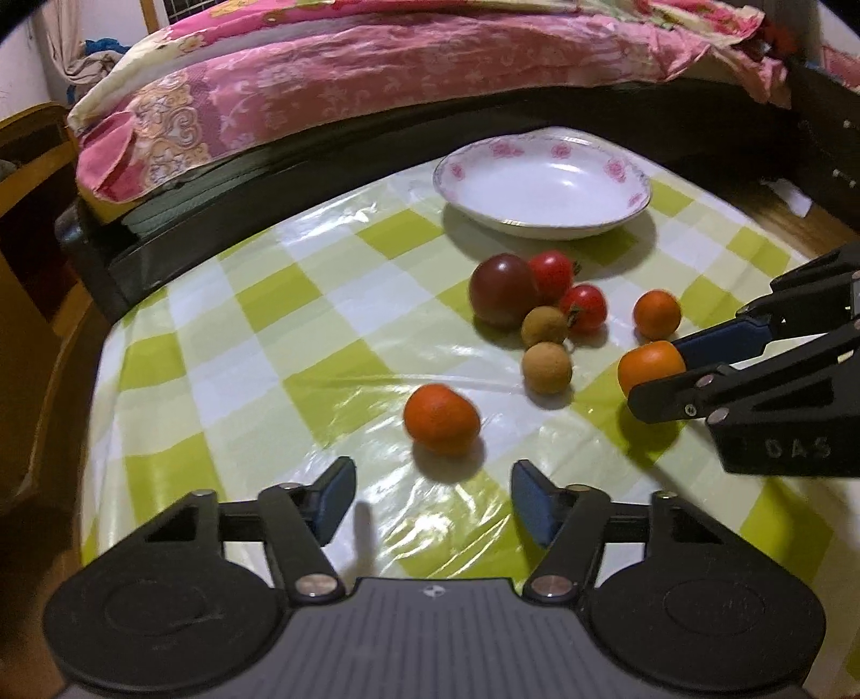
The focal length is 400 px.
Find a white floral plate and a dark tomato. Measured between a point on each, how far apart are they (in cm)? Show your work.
White floral plate: pixel (527, 185), depth: about 32.6 cm
Dark tomato: pixel (503, 290), depth: about 21.2 cm
Offset across the image: about 13.2 cm
Depth offset = 32.6 - 21.2 = 11.4 cm
Distance = sqrt(offset across the image^2 + depth offset^2) = sqrt(13.2^2 + 11.4^2) = 17.4 cm
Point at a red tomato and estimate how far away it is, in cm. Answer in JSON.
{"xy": [583, 304], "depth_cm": 21.1}
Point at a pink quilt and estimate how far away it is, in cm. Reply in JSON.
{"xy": [210, 110], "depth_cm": 25.7}
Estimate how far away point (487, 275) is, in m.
0.215
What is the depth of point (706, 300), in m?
0.226
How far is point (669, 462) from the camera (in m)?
0.166
